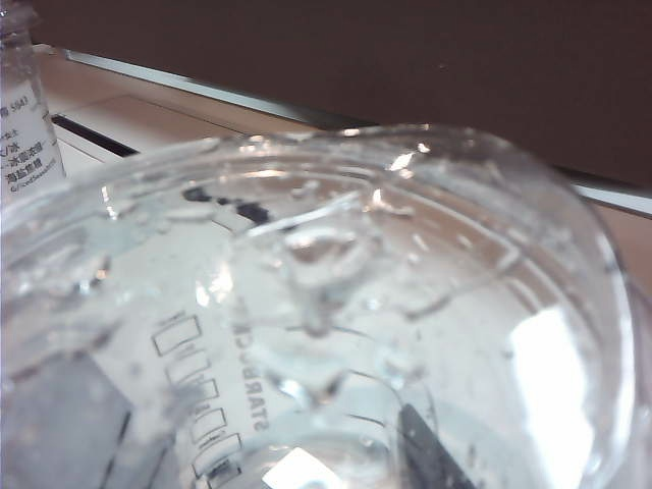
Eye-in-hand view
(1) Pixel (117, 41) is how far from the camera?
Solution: The camera is separated from pixel (117, 41) by 58.0cm.
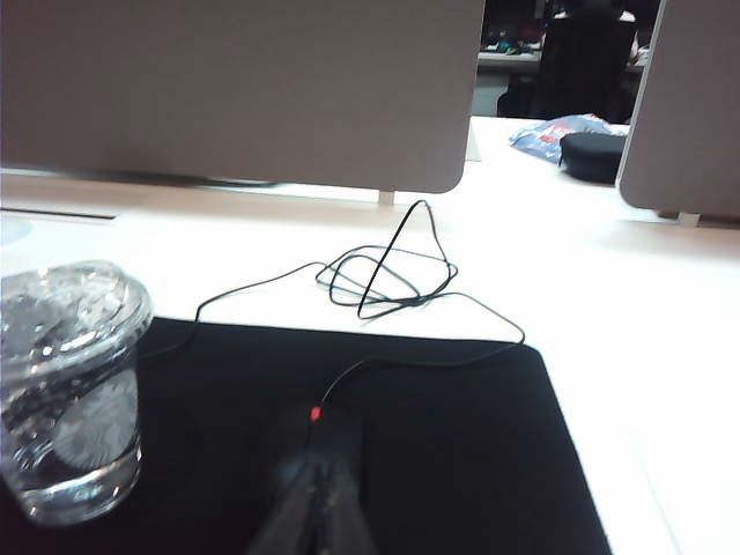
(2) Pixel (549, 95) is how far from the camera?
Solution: The camera is separated from pixel (549, 95) by 299.9cm.
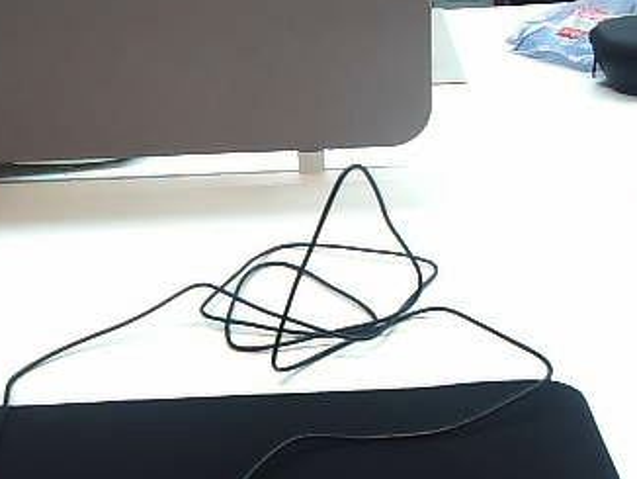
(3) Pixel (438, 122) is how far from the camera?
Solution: The camera is separated from pixel (438, 122) by 86.2cm.
